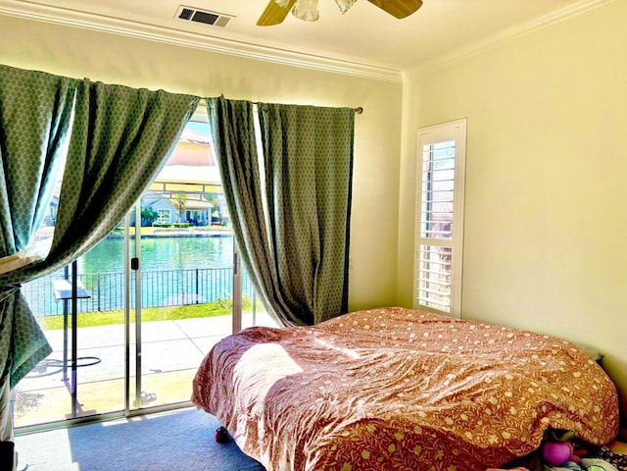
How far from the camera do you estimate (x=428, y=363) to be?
95.7 inches

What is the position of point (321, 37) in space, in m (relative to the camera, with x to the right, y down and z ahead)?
(0.06, -1.33, 3.17)

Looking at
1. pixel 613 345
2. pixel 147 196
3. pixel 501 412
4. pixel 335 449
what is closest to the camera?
pixel 335 449

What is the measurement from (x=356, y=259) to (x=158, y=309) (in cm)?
156

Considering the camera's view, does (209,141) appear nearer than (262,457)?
No

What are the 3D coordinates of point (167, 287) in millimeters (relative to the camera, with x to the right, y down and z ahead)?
(-1025, 360, 3291)

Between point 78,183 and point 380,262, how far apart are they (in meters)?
2.33

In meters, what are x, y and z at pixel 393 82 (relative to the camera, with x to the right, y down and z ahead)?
(0.66, -1.26, 3.90)

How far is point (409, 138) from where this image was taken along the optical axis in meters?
3.91

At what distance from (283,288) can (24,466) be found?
1812mm

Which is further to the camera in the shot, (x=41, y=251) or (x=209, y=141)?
(x=209, y=141)

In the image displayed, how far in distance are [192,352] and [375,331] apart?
1357 millimetres

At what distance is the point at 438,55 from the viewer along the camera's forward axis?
349 centimetres

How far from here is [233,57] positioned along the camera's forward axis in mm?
3279

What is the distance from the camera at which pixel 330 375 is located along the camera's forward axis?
90.0 inches

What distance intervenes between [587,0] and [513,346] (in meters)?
1.94

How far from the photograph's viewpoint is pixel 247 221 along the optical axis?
323cm

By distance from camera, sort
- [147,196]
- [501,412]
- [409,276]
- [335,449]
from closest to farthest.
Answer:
[335,449], [501,412], [147,196], [409,276]

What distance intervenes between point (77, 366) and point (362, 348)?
6.17 feet

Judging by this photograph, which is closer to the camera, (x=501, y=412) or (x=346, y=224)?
(x=501, y=412)

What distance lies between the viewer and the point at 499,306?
10.3 ft

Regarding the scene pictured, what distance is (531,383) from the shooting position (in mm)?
2156

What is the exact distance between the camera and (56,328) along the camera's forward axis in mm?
3018
